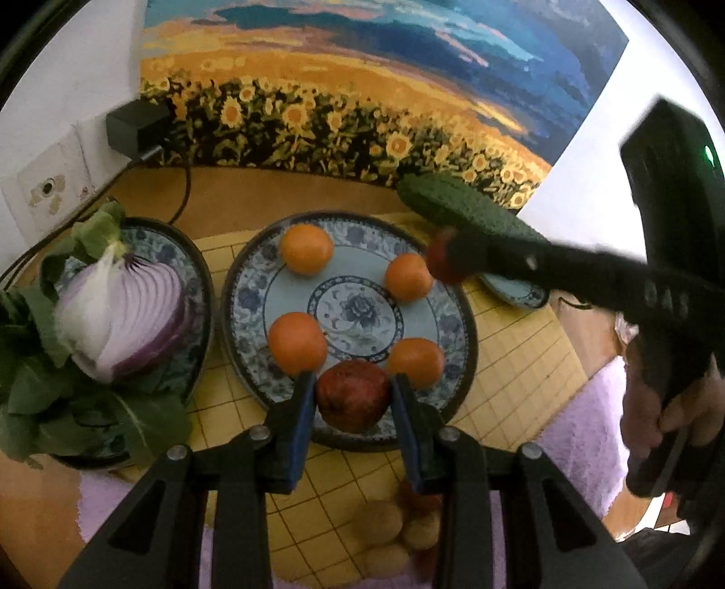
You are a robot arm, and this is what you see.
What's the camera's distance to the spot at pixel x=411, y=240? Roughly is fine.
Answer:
9 in
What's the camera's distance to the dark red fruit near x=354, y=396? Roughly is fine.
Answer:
4 in
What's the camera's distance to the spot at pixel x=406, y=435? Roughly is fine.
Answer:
3 in
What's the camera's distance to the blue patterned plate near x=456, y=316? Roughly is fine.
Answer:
8 in
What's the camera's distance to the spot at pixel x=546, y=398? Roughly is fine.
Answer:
8 in
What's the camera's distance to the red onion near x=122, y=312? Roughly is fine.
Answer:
4 in
